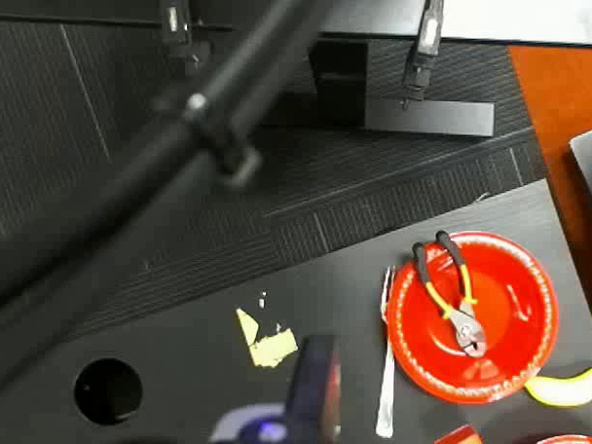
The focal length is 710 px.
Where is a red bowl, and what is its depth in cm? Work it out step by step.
Position in the image: (515, 298)
Opposite edges: (402, 368), (544, 272)
Span in the image = sqrt((544 - 402)^2 + (368 - 272)^2) = 171 px
Actual span ≈ 18.0 cm
Depth = focal length * actual span / span in the image = 710 * 18.0 / 171 = 74.7 cm
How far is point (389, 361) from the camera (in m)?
0.788
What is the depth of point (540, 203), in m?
0.793
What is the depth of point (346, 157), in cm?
154.7
